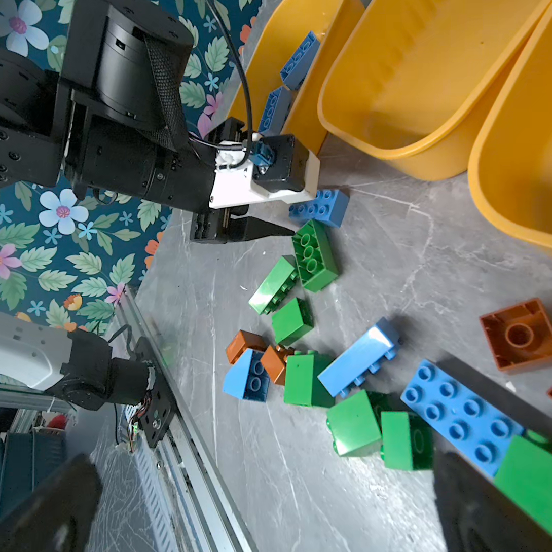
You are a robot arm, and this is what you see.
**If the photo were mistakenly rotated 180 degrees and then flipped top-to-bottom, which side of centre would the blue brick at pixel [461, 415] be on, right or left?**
Left

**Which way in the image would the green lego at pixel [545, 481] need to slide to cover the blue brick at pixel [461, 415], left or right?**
Left

